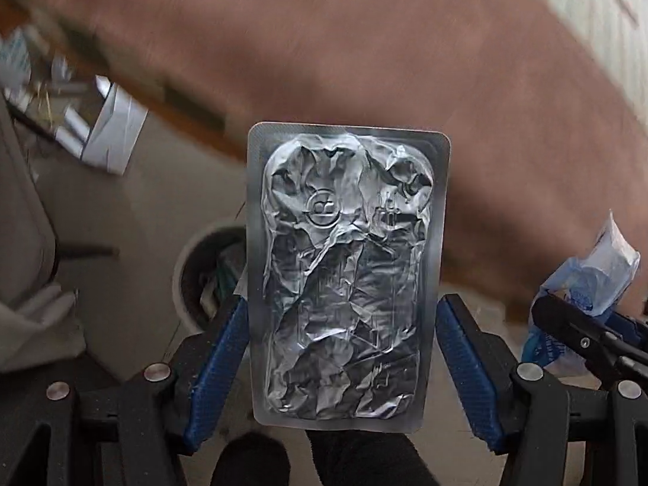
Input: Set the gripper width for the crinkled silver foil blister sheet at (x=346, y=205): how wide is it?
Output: 5.0cm
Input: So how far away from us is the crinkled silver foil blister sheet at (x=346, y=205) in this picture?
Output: 11.2cm
